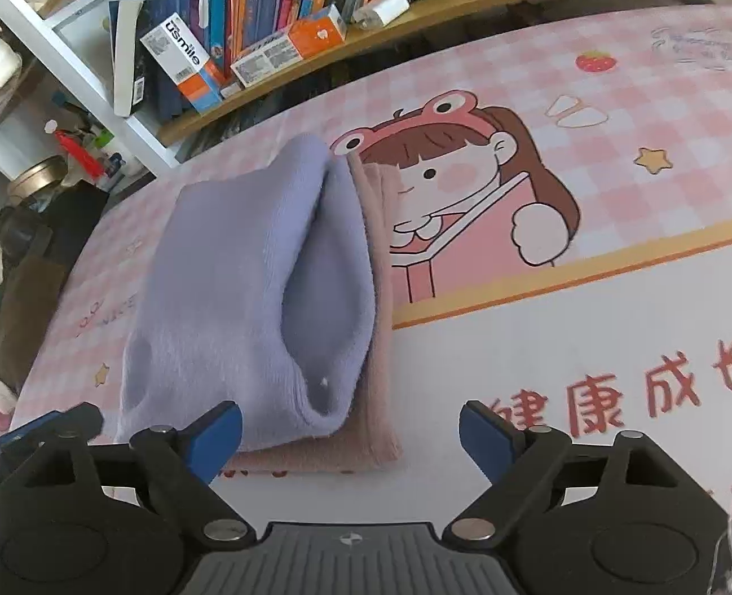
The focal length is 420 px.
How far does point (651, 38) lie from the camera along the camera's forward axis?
26.9cm

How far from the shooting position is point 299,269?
0.23 meters

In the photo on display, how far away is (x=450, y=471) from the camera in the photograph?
174 millimetres

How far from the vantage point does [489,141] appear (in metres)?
0.28

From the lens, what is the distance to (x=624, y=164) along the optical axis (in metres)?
0.22

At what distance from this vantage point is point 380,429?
0.604 feet

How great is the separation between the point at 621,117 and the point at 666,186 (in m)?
0.07

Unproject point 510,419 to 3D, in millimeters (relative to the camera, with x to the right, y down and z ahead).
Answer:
(65, 54, 175)

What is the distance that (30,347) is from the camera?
0.47 meters

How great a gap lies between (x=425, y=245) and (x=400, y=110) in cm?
17.3

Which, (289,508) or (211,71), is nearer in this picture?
(289,508)

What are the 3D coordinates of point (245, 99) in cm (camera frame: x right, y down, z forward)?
(-15.4, -25.9, 49.0)

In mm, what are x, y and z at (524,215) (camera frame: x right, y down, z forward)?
(93, -48, 233)

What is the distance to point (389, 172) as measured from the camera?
30.7 centimetres

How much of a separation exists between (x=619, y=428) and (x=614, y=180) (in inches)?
5.83

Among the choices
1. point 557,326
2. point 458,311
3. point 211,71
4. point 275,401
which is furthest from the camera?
point 211,71

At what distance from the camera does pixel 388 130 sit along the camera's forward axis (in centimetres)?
34.6

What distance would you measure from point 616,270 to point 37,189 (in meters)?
0.88

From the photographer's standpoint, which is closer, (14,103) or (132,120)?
(132,120)

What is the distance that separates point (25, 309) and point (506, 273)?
63.6 centimetres

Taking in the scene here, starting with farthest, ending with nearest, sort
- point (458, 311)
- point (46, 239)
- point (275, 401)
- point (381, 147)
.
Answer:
point (46, 239) > point (381, 147) > point (458, 311) > point (275, 401)

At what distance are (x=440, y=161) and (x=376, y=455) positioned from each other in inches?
8.24

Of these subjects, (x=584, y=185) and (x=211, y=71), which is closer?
(x=584, y=185)
